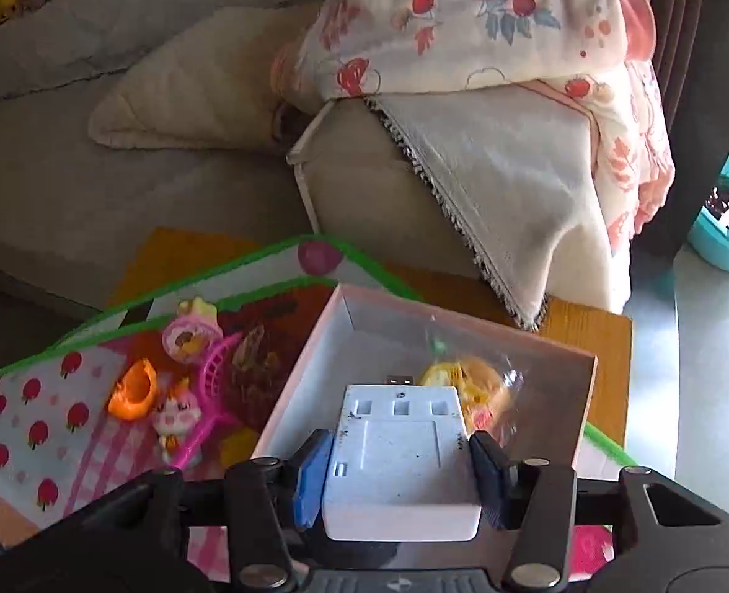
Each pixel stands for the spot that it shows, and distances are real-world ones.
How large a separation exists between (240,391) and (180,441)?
0.064 meters

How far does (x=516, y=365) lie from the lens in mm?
316

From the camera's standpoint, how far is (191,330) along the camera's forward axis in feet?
1.180

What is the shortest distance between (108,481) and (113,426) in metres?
0.049

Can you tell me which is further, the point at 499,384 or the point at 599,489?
the point at 499,384

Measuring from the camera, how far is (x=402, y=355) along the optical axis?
1.175ft

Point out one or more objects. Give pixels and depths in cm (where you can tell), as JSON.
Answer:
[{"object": "pink box", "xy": [303, 370]}, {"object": "white plastic adapter", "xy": [402, 466], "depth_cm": 12.0}]

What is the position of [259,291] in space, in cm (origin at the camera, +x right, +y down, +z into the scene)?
(-9.5, -0.5, 40.7)

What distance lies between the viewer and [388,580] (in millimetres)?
54

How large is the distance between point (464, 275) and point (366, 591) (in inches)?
14.78

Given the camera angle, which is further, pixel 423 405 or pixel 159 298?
pixel 159 298

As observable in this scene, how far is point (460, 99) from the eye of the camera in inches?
12.84

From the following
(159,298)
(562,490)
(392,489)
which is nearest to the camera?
(562,490)

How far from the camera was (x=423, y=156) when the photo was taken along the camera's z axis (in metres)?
0.325

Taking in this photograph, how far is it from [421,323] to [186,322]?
0.622 ft

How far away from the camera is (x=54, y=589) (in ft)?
0.135

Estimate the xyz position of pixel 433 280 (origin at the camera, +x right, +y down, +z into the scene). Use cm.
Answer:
(6.2, -1.5, 41.1)

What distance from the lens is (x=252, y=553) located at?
5.9 centimetres
